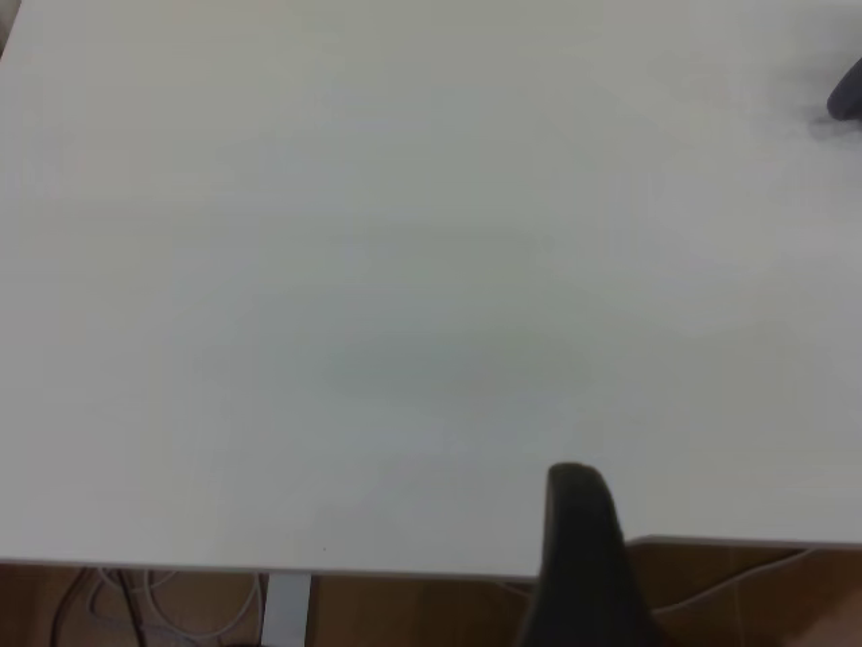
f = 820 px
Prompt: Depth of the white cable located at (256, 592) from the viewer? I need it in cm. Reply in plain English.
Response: It's 183.3cm away.

